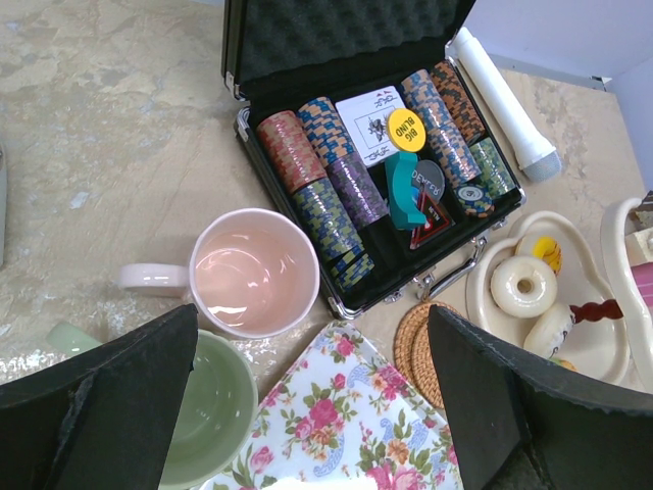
Input: Would the fingers be to the right of the floral tray seen at (x=343, y=419) in this picture?
Output: no
Input: Lateral avoidance of the pink cup seen at (x=250, y=278): which direction should the gripper move?
Output: right
Input: Moving the gripper 5.5 centimeters ahead, are its fingertips left short of the floral tray seen at (x=343, y=419)?
Output: no
